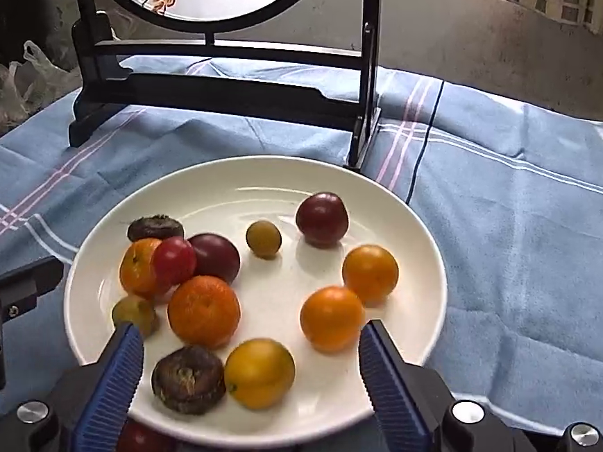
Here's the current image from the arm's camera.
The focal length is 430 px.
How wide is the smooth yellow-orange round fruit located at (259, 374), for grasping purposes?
4 cm
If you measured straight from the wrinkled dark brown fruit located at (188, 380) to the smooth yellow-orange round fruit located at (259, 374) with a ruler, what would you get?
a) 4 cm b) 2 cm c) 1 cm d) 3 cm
a
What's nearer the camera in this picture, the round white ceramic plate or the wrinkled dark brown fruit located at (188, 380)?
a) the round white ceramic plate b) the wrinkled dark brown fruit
b
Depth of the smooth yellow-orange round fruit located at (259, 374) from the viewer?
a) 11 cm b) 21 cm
b
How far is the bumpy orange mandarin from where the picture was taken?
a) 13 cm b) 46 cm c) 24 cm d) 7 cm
c
